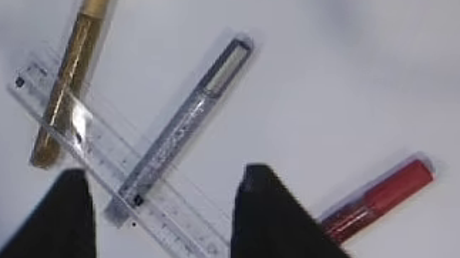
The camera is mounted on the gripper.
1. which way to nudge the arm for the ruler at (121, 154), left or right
Confirmed: left.
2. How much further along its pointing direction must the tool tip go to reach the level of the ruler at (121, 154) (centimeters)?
The ruler at (121, 154): 24.4 cm.
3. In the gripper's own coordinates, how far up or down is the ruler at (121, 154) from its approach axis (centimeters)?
It's 15.6 cm down.
